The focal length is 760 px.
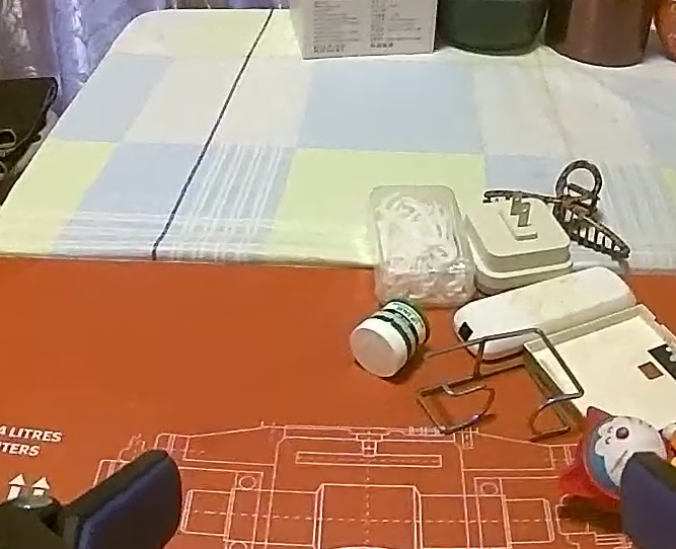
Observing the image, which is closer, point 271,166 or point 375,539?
point 375,539

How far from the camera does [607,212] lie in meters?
0.517

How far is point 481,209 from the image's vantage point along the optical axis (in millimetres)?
471

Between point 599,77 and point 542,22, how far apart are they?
0.085 metres

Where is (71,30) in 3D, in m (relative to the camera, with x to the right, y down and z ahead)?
(-0.632, -0.566, 1.645)

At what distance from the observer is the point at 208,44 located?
73.8 cm

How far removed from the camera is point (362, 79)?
26.70 inches

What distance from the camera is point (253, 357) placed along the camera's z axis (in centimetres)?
41.4

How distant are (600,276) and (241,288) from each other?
21.9 cm

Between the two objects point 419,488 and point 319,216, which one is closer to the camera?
point 419,488

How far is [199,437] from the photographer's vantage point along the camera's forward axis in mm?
370

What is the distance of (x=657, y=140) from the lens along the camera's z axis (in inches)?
23.61

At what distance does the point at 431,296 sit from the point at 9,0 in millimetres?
1569

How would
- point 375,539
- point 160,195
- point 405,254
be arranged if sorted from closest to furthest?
point 375,539 → point 405,254 → point 160,195

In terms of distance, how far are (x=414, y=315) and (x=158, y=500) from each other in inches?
10.97

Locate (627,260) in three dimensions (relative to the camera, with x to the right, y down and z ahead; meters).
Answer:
(0.188, -0.009, 0.469)

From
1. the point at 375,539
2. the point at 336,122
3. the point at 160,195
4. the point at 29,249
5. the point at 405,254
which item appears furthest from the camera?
the point at 336,122

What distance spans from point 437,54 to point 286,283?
36.3cm

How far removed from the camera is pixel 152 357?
0.415m

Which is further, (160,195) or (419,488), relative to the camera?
(160,195)

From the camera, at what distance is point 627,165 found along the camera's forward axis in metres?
0.566

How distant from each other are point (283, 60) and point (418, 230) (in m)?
0.326

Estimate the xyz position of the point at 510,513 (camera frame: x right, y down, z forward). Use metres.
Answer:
(0.078, 0.110, 0.330)
